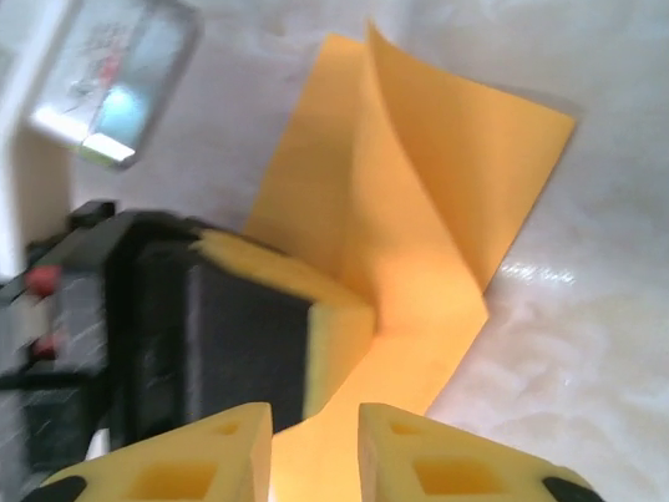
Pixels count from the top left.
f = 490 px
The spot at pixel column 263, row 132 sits 19.1 centimetres from the camera.
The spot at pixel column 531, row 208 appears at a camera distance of 15.0 centimetres.
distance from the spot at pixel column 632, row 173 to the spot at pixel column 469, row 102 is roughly 5.1 centimetres
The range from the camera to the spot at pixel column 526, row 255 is 15.1 centimetres.
